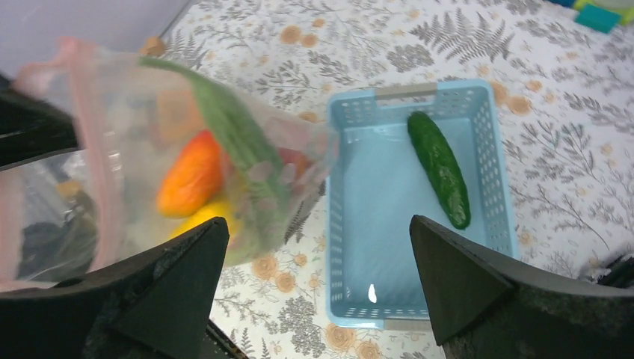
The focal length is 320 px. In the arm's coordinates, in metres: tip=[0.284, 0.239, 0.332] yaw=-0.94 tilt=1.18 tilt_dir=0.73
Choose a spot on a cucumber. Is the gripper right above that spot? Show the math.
Cucumber: at (430, 143)
Spot straight below the gripper: (374, 261)
Gap right in the image ≈ 0.085 m
Gap up in the image ≈ 0.151 m
Image right, in the arm's axes = (cos(yaw), sin(yaw)) = (cos(-0.94), sin(-0.94)) = (0.590, -0.808)
Image up, in the arm's axes = (-sin(yaw), cos(yaw)) = (0.808, 0.590)
Move = gap right × image right + gap up × image up = 0.085 × (0.590, -0.808) + 0.151 × (0.808, 0.590) = (0.172, 0.020) m
Goal = tip + move = (0.284, 0.239) + (0.172, 0.020) = (0.456, 0.259) m
Length of the move = √(0.172² + 0.020²) = 0.173 m
Lined up (within 0.02 m)? 0.173 ≥ 0.02, so no
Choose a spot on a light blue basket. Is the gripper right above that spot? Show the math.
Light blue basket: at (379, 187)
Spot straight below the gripper: (374, 261)
Gap right in the image ≈ 0.011 m
Gap up in the image ≈ 0.107 m
Image right, in the arm's axes = (cos(yaw), sin(yaw)) = (cos(-0.94), sin(-0.94)) = (0.590, -0.808)
Image up, in the arm's axes = (-sin(yaw), cos(yaw)) = (0.808, 0.590)
Move = gap right × image right + gap up × image up = 0.011 × (0.590, -0.808) + 0.107 × (0.808, 0.590) = (0.093, 0.054) m
Goal = tip + move = (0.284, 0.239) + (0.093, 0.054) = (0.377, 0.293) m
Length of the move = √(0.093² + 0.054²) = 0.108 m
Lined up (within 0.02 m)? 0.108 ≥ 0.02, so no
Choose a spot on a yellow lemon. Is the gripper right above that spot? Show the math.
Yellow lemon: at (218, 209)
Spot straight below the gripper: (374, 261)
Gap right in the image ≈ -0.130 m
Gap up in the image ≈ 0.041 m
Image right, in the arm's axes = (cos(yaw), sin(yaw)) = (cos(-0.94), sin(-0.94)) = (0.590, -0.808)
Image up, in the arm's axes = (-sin(yaw), cos(yaw)) = (0.808, 0.590)
Move = gap right × image right + gap up × image up = -0.130 × (0.590, -0.808) + 0.041 × (0.808, 0.590) = (-0.044, 0.129) m
Goal = tip + move = (0.284, 0.239) + (-0.044, 0.129) = (0.240, 0.368) m
Length of the move = √((-0.044)² + 0.129²) = 0.136 m
Lined up (within 0.02 m)? 0.136 ≥ 0.02, so no
